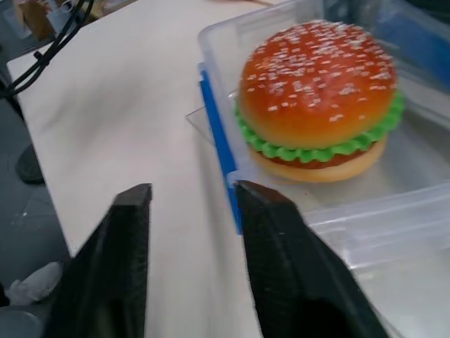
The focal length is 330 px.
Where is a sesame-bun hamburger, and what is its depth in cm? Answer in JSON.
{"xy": [319, 104], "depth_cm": 18.7}
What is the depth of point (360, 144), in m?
0.195
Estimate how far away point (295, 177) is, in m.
0.218
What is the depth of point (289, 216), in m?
0.073
